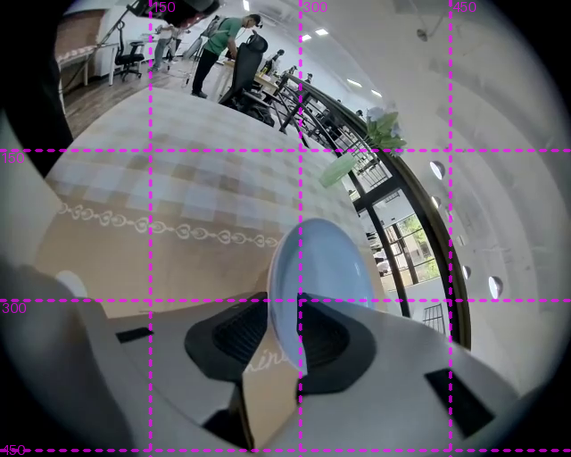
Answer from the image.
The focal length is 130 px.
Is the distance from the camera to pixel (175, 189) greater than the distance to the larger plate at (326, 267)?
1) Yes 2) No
2

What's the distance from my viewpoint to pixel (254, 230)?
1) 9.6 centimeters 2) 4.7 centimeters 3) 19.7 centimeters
3

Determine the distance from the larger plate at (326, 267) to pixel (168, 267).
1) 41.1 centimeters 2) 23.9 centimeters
2

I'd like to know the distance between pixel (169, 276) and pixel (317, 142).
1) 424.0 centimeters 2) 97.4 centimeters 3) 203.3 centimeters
1

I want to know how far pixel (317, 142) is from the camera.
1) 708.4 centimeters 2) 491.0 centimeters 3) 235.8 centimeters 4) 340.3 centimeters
4

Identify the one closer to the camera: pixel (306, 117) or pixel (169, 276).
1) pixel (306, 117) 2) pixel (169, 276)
2

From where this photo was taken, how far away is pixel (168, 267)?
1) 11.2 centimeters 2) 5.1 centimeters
1

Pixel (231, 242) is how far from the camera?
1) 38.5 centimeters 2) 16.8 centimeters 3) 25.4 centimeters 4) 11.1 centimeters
2

